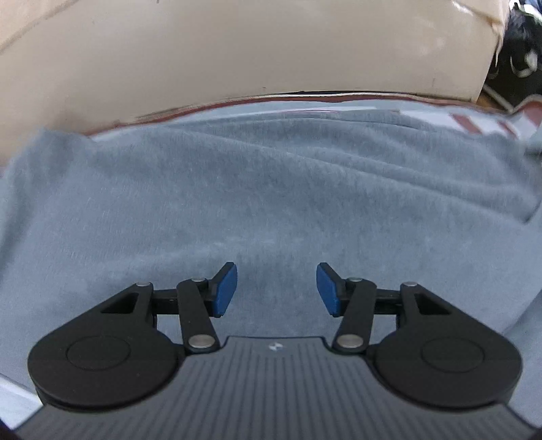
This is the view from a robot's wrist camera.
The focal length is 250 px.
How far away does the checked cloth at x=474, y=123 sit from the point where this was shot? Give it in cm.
35.3

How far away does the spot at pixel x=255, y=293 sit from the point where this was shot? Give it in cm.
17.4

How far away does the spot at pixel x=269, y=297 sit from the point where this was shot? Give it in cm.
17.3

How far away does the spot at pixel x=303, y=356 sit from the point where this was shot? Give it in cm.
6.0

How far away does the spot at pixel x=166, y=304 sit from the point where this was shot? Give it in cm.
9.1

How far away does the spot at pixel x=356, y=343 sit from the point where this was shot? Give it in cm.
6.4

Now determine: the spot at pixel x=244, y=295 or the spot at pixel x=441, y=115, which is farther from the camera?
spot at pixel x=441, y=115

